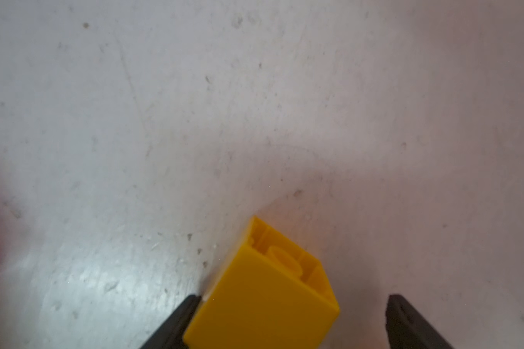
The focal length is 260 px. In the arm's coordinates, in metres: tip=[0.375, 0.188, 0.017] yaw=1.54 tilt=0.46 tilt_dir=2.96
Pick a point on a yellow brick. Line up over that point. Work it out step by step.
Yellow brick: at (264, 304)
Spot straight below the gripper: (294, 310)
Gap right in the picture ~ -0.010 m
Gap up in the picture ~ 0.015 m
Picture right, in the arm's axes = (cos(yaw), sin(yaw)) = (cos(1.54), sin(1.54)) = (0.031, 1.000)
Picture up, in the arm's axes = (-sin(yaw), cos(yaw)) = (-1.000, 0.031)
Move = gap right * picture right + gap up * picture up = -0.010 * (0.031, 1.000) + 0.015 * (-1.000, 0.031) = (-0.015, -0.010) m
Goal = tip + move = (0.375, 0.188) + (-0.015, -0.010) = (0.360, 0.178) m
Length of the move = sqrt((-0.015)**2 + (-0.010)**2) = 0.018 m
Lined up before moving (within 0.02 m)? 0.018 < 0.02, so yes
